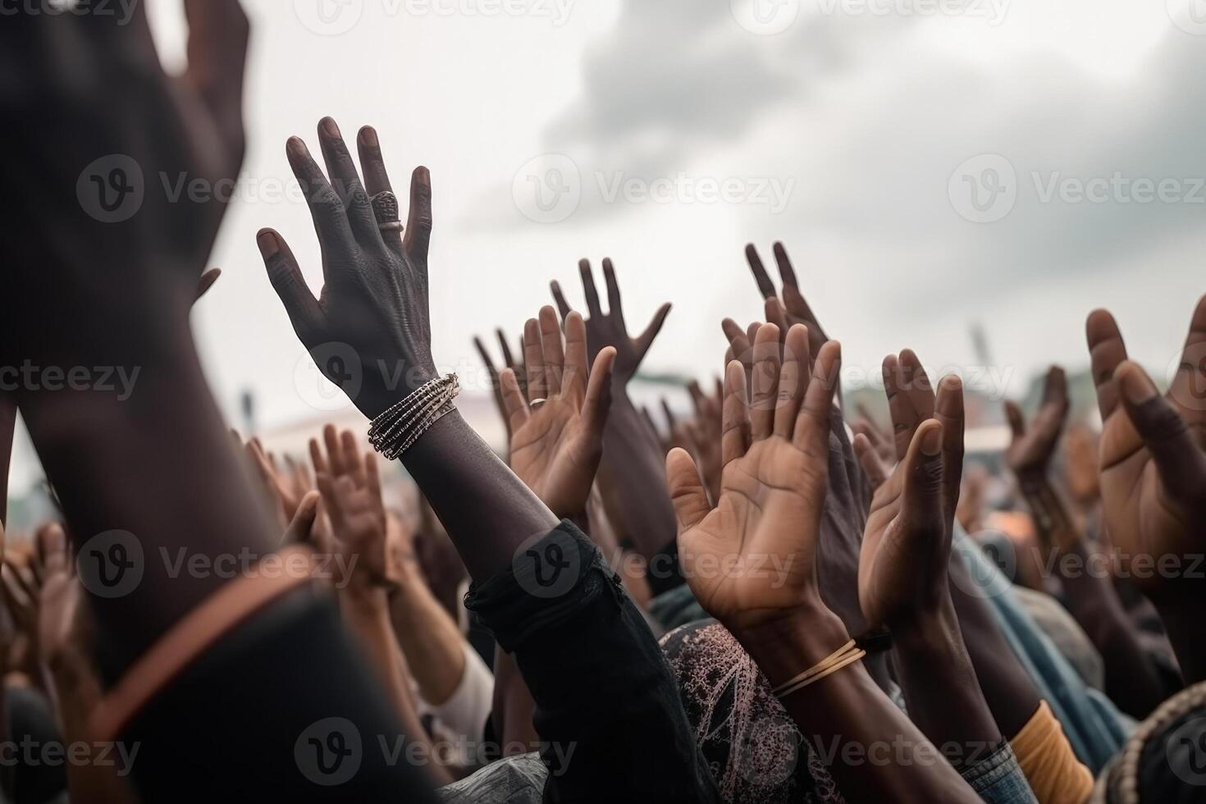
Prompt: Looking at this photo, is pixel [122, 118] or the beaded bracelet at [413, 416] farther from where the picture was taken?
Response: That would be the beaded bracelet at [413, 416].

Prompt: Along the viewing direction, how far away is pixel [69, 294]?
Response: Around 56.1 cm.

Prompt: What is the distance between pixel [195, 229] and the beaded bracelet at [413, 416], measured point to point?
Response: roughly 21.6 cm

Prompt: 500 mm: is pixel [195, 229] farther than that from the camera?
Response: yes

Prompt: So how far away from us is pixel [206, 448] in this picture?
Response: 57.6 cm, roughly.

